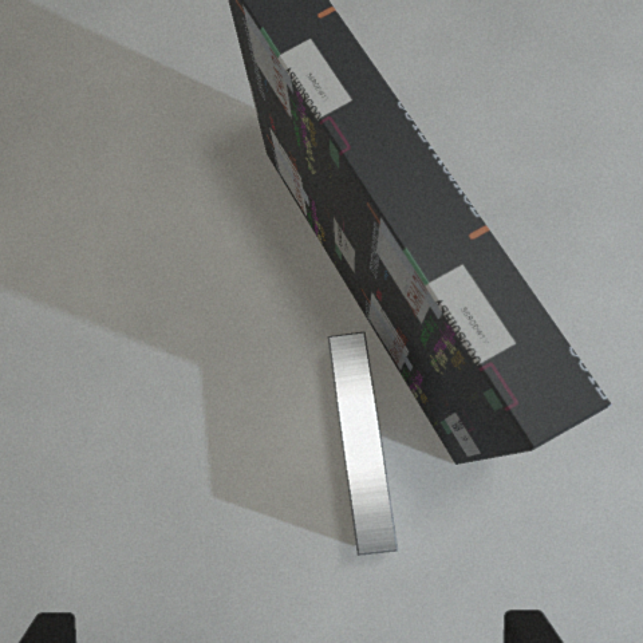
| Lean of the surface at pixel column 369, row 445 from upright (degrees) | 90 |
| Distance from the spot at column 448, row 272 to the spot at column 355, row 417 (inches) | 3 |
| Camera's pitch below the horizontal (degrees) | 76 |
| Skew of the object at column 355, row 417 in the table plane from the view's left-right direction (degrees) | 83 |
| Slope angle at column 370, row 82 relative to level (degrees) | 0 |
